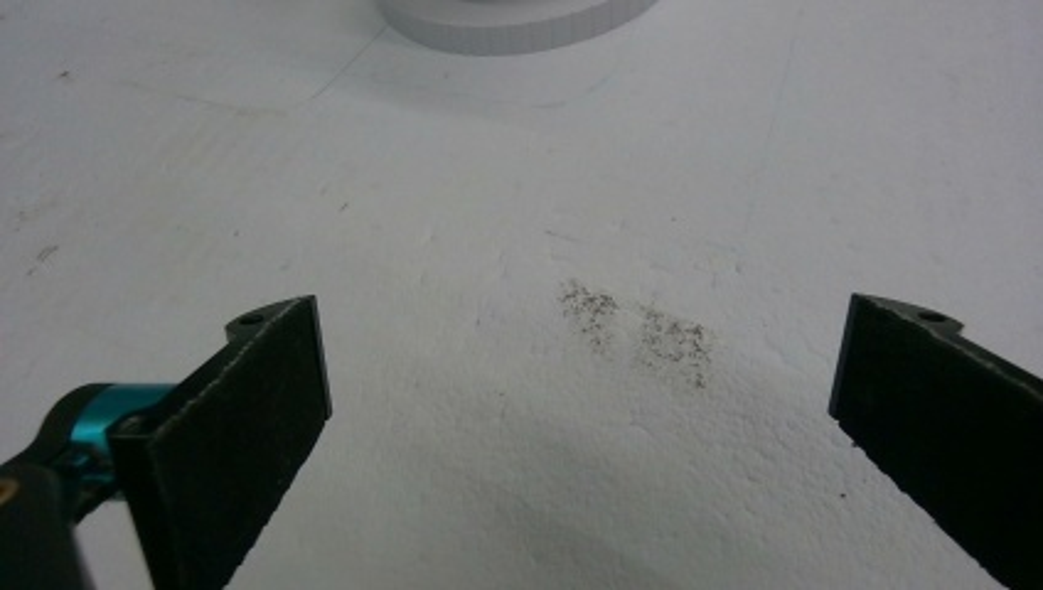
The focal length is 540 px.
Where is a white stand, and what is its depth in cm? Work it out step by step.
Position in the image: (475, 28)
Endpoints: (394, 27), (618, 27)
Apparent size = 618 - 394 = 224 px
Physical size ≈ 11.4 cm
Depth = focal length × physical size / apparent size = 540 × 11.4 / 224 = 27.5 cm
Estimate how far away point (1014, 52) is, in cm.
21.4
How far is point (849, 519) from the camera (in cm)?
13.1
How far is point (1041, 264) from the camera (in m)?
0.162
